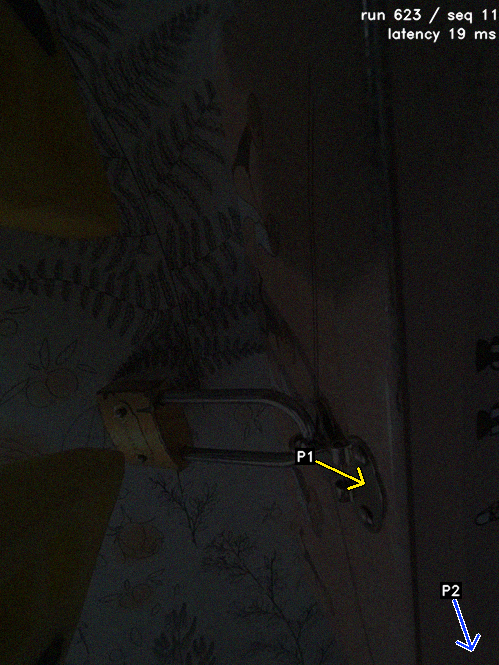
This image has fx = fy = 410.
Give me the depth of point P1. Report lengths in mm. The camera is 86 mm from point P1.
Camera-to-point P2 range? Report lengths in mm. I'd say 96 mm.
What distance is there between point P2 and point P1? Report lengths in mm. Just about 53 mm.
